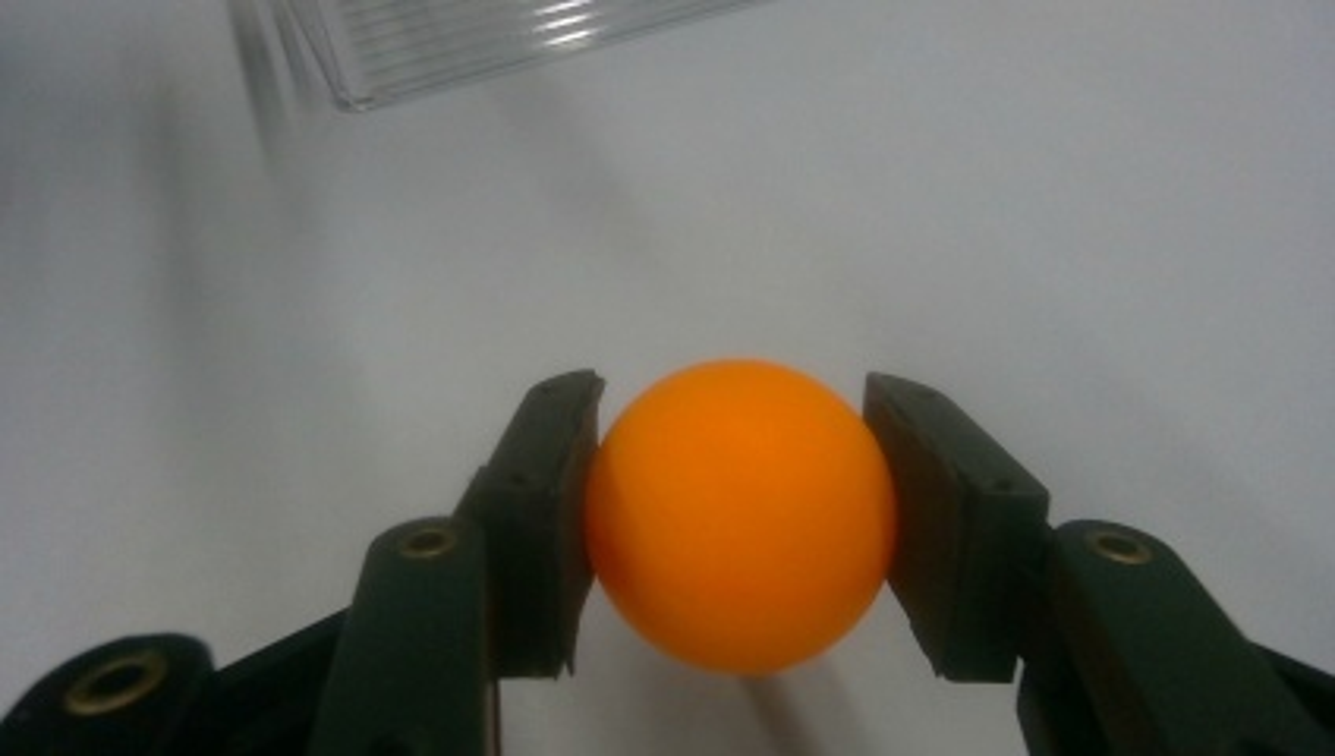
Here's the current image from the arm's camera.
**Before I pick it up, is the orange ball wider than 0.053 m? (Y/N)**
N

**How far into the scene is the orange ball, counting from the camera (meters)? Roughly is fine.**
It's roughly 0.07 m from the lens.

